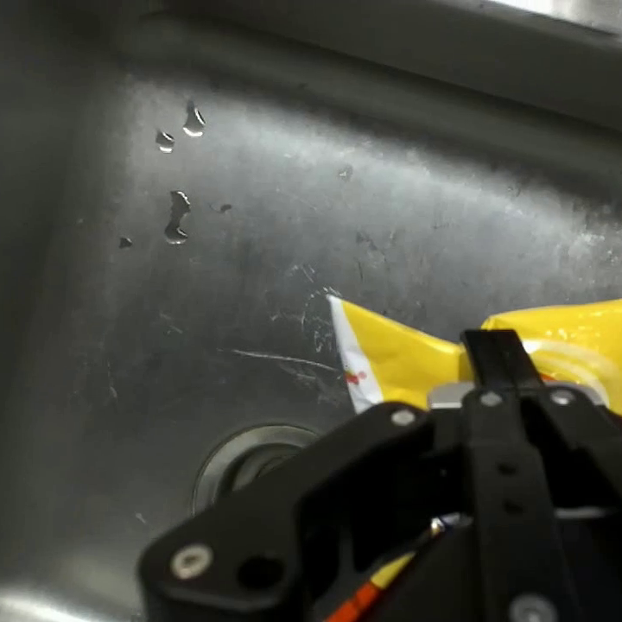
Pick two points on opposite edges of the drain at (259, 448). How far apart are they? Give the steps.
Real size ≈ 7.4 cm
Edges: (194, 487), (295, 427)
Size in pixels = √((295 - 194)² + (487 - 427)²) = 117 px
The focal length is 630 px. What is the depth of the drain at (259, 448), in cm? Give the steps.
Depth = focal length × real size / size in pixels = 630 × 7.4 / 117 = 39.8 cm
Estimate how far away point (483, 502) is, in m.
0.091
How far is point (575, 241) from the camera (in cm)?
36.3
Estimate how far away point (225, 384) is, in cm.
38.8
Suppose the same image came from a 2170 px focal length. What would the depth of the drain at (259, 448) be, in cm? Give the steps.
Depth = focal length × real size / size in pixels = 2170 × 7.4 / 117 = 137.2 cm
